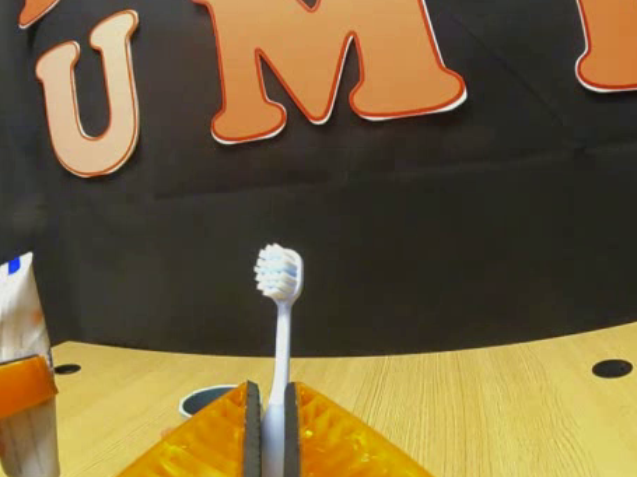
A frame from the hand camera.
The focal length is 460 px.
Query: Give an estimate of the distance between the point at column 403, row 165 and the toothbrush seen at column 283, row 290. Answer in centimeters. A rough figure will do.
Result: Approx. 44cm.
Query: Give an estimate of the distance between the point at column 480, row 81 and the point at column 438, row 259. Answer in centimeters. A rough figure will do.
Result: Approx. 27cm.
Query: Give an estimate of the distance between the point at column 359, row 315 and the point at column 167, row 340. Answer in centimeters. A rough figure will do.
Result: Approx. 37cm.
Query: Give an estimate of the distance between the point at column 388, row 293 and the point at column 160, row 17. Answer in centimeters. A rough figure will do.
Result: Approx. 61cm.
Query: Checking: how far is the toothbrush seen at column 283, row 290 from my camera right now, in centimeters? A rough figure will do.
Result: Approx. 17cm.
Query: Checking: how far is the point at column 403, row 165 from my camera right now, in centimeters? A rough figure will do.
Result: Approx. 57cm.
